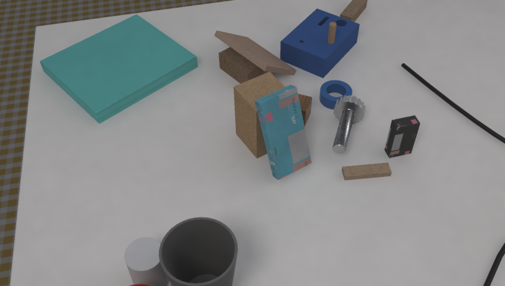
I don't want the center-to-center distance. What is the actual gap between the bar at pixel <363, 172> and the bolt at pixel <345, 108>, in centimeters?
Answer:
~1.9 centimeters
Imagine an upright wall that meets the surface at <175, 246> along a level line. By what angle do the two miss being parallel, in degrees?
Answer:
~7°
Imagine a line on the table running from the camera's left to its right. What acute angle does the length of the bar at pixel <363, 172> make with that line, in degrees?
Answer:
~6°
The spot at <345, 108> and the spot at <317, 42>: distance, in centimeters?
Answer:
~16.1 centimeters
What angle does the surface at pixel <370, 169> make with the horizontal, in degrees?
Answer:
~0°
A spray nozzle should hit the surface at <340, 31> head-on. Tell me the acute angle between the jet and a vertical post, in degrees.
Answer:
~0°
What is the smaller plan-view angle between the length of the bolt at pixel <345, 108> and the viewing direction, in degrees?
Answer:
~18°
